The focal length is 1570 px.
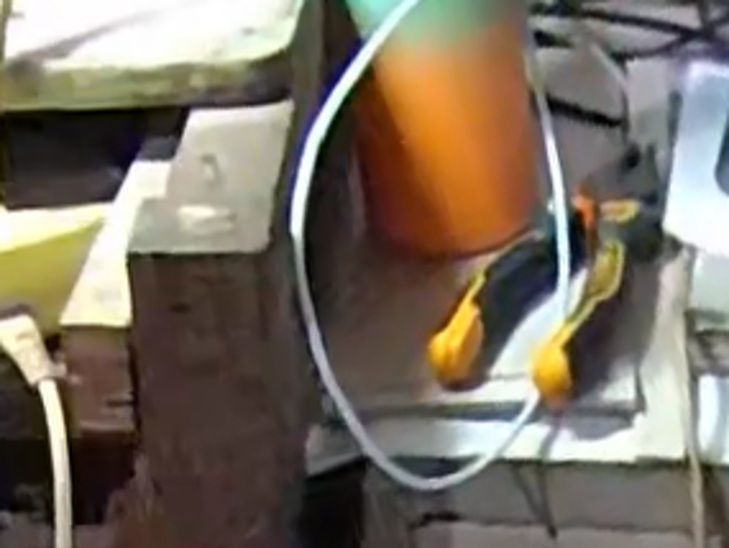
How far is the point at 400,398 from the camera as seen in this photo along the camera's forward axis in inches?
22.42

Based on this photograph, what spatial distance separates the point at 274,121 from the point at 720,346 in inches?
7.59

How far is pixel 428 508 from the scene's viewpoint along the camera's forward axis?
563 millimetres

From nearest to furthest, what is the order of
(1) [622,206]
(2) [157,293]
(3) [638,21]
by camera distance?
1. (2) [157,293]
2. (1) [622,206]
3. (3) [638,21]

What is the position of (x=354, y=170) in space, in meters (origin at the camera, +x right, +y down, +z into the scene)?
(-0.004, -0.040, 0.609)

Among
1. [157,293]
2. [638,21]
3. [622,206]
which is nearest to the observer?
[157,293]

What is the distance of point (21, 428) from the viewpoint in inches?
21.31

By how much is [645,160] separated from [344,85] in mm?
240

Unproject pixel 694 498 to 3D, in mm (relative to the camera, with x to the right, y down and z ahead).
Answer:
(115, 78, 551)

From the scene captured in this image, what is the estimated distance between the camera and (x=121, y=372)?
47.6 centimetres

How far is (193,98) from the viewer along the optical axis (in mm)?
526

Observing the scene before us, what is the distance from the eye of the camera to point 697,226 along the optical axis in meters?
0.64

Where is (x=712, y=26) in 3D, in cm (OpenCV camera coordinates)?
(17.7, -12.6, 80.3)

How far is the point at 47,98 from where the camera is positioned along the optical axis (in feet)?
1.75

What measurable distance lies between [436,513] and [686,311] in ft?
0.39

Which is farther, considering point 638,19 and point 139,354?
point 638,19

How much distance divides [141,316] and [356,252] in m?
0.21

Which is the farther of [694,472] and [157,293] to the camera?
[694,472]

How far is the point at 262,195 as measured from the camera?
477mm

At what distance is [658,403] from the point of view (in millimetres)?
558

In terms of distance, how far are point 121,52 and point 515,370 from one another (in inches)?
7.10

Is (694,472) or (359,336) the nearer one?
(694,472)

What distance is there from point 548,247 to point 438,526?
11.8 centimetres
